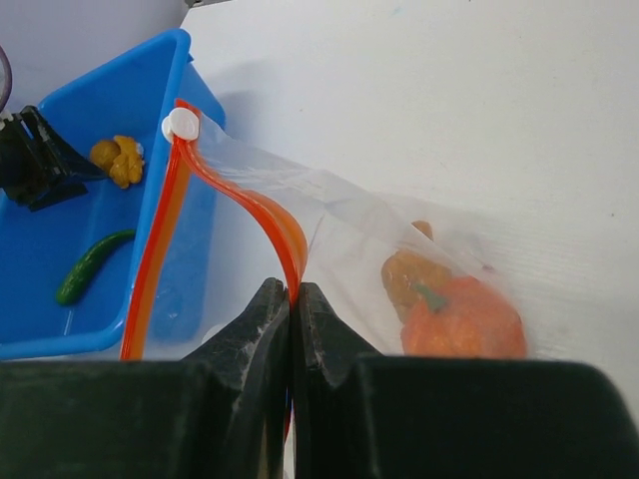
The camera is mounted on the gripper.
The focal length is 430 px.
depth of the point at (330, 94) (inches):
20.7
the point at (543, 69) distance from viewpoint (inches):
16.2
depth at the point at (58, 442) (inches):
1.1
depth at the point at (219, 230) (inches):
20.6
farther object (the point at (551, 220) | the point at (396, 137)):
point at (396, 137)
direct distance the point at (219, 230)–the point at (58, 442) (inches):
19.9
